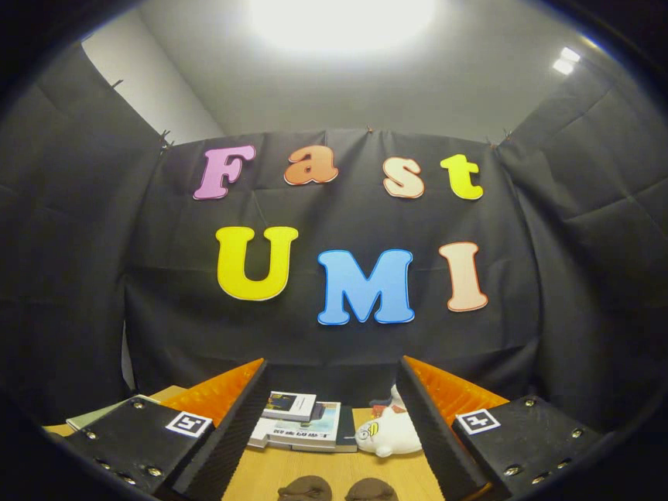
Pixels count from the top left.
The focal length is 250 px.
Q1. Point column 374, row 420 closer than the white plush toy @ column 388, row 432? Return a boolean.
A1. false

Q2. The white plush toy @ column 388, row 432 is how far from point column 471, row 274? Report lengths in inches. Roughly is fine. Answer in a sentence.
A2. In the real scene, point column 471, row 274 and the white plush toy @ column 388, row 432 are separated by 27 in, point to point.

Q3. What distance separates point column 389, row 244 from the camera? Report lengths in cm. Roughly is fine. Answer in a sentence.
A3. The z-distance from the camera to point column 389, row 244 is 92 cm.

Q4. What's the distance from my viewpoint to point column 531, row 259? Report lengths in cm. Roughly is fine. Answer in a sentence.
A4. In this image, the depth of point column 531, row 259 is roughly 80 cm.

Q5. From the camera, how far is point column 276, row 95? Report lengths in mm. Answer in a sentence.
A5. The z-distance from the camera to point column 276, row 95 is 2048 mm.

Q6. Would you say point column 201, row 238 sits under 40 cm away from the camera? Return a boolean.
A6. false

